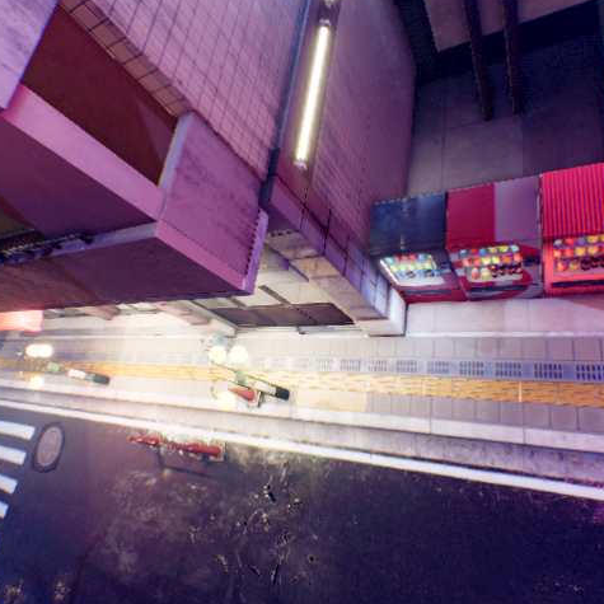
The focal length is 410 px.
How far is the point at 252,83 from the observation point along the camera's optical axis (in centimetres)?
411

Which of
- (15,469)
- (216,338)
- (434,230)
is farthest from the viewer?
(15,469)

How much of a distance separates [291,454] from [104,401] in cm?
626

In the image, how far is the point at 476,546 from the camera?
5962 millimetres

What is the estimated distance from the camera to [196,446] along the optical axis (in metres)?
8.32

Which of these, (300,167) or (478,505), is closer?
(300,167)

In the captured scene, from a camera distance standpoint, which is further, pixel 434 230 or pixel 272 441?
pixel 272 441

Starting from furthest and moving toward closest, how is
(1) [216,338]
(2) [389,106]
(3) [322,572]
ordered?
(1) [216,338] > (2) [389,106] > (3) [322,572]

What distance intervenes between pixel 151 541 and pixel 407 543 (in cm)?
573

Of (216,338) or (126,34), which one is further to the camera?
(216,338)

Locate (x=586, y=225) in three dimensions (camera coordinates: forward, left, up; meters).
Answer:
(4.70, -3.32, 0.88)

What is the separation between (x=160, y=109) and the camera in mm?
3698

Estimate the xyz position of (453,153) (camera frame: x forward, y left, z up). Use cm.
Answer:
(844, -314, 307)

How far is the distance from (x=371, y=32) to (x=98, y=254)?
642cm

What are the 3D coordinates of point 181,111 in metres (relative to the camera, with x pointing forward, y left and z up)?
(3.45, 1.01, 1.59)

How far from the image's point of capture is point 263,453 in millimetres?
8310

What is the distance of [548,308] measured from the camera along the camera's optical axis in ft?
21.2

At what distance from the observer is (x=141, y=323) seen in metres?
11.5

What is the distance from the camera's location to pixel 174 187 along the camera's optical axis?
127 inches

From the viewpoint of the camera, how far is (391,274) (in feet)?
22.2

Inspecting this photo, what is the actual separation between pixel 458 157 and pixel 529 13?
2.46m

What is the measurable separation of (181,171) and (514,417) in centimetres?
583

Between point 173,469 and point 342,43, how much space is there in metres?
9.05
